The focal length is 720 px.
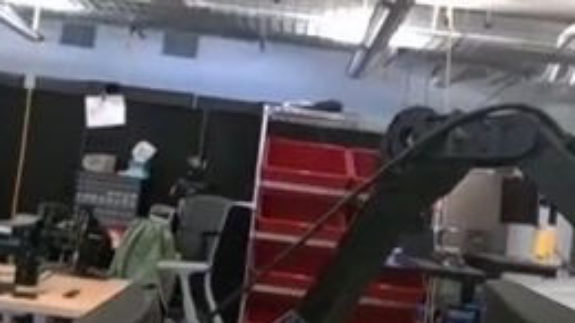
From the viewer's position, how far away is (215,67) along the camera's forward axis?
5.17 metres

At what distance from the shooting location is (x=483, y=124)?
577mm

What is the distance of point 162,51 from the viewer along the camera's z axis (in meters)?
5.19

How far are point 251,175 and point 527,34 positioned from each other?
2089 mm

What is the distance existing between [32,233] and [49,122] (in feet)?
8.76

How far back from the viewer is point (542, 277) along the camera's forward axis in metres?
3.71

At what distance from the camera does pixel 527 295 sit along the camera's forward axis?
98 millimetres

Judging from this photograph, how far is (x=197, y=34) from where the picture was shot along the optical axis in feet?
17.18

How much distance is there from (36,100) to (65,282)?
2.82 metres

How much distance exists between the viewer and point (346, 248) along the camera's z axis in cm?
66.7

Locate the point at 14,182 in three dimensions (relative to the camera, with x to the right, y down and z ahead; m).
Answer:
(-1.820, 0.142, 4.686)

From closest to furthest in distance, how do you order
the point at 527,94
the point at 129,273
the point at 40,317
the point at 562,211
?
the point at 562,211 < the point at 40,317 < the point at 129,273 < the point at 527,94

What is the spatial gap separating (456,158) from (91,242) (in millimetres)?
2115

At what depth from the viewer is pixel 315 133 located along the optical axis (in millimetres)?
4616

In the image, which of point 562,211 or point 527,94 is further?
point 527,94

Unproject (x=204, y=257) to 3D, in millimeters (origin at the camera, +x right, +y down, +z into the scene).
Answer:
(-425, 491, 3609)

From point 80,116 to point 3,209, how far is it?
799 mm

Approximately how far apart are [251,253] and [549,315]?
434.3 centimetres

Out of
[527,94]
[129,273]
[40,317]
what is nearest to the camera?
[40,317]

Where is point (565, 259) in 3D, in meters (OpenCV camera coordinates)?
(1.450, 0.519, 3.769)

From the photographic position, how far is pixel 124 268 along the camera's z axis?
129.70 inches

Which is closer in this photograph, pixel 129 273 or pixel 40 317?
pixel 40 317
